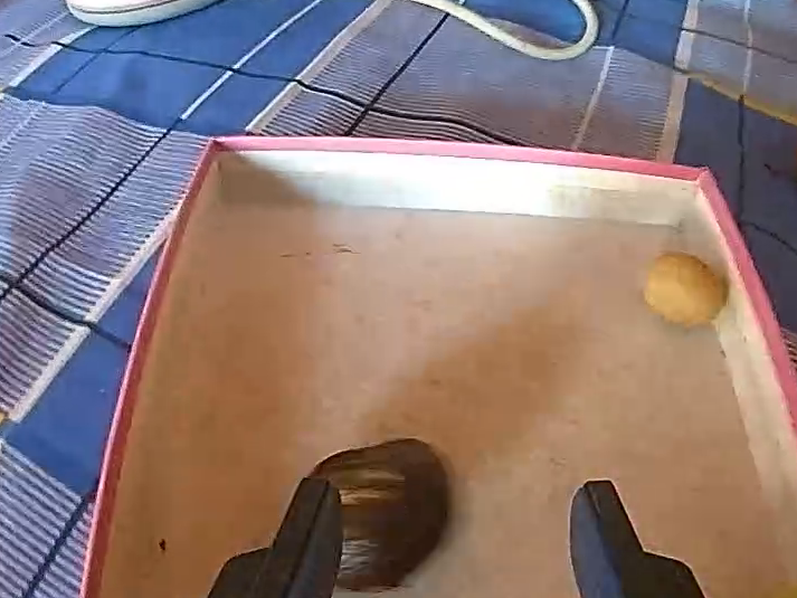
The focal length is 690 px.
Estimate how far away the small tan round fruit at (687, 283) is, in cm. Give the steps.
Real span: about 2.4 cm
Opposite edges: (674, 324), (697, 256)
Apparent span = sqrt((697 - 674)^2 + (324 - 256)^2) = 72 px
Distance = focal length * real span / apparent span = 690 * 2.4 / 72 = 23.0 cm
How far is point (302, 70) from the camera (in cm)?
31.4
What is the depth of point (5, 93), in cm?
30.6
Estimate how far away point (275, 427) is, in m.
0.193
